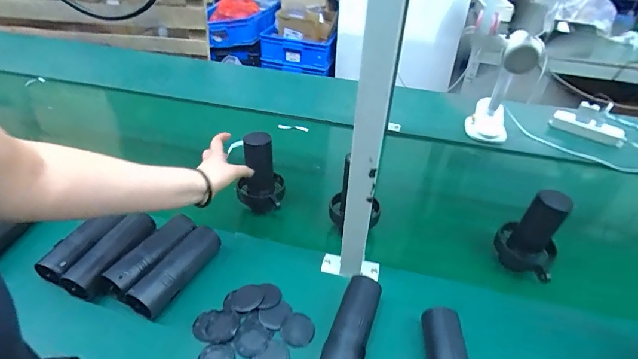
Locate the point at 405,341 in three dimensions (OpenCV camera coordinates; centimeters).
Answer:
(12.5, 23.5, 53.0)

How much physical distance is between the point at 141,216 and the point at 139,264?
0.113 m

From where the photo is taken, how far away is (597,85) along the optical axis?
1542mm

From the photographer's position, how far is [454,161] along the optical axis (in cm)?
105.8

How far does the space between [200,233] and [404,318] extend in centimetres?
36.7

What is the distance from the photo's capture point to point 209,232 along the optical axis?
0.644m

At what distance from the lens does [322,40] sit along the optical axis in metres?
1.901

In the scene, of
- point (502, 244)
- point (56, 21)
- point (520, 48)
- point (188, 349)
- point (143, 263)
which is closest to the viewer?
point (188, 349)

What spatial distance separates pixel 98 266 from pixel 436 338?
0.529m

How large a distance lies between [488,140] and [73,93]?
1.299 metres

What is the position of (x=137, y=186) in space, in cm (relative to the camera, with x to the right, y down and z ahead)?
(-23.2, 0.9, 46.9)

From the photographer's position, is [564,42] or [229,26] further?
[229,26]

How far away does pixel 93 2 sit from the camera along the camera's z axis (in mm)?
1580

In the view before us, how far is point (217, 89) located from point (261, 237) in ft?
2.350

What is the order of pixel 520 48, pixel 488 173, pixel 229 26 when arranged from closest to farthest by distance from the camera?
pixel 520 48 < pixel 488 173 < pixel 229 26

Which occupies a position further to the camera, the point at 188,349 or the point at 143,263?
the point at 143,263

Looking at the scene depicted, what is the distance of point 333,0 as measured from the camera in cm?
226.8

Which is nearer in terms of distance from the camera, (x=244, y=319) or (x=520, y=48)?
(x=244, y=319)

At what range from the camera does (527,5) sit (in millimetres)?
1847

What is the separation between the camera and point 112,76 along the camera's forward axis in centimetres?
148.1

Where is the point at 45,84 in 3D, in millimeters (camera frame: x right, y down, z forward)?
(-889, -310, 1190)

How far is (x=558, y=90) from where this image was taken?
1.559 metres

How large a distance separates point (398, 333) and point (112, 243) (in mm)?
484
